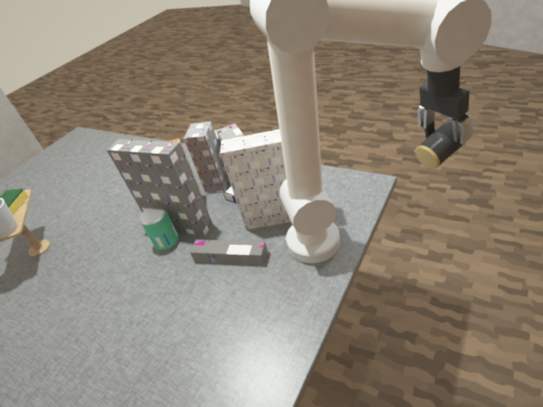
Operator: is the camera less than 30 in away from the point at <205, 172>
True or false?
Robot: false
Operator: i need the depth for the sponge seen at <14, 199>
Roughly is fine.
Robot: The camera is 43 in from the sponge seen at <14, 199>.
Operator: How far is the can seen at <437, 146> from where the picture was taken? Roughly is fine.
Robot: The camera is 33 in from the can seen at <437, 146>.
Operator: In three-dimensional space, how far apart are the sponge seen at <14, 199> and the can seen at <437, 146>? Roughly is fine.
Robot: Roughly 45 in in a straight line.
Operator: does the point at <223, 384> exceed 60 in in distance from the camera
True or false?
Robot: false
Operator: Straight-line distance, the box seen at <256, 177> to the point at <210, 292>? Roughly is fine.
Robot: roughly 12 in
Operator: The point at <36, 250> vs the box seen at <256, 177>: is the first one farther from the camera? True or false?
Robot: true
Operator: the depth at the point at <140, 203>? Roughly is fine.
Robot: Approximately 43 in.
